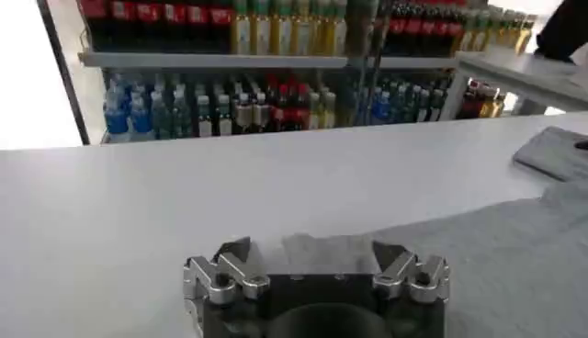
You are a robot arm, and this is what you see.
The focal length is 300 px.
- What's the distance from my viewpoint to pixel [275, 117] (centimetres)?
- It's roughly 119.5 centimetres from the lens.
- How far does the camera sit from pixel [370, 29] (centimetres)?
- It's roughly 104.3 centimetres from the lens.
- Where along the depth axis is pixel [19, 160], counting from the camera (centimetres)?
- It's roughly 29.2 centimetres from the lens.
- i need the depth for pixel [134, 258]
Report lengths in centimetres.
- Approximately 20.6 centimetres.
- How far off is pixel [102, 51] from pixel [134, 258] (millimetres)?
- My estimate is 941 millimetres.
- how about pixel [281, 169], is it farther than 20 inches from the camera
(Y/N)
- N
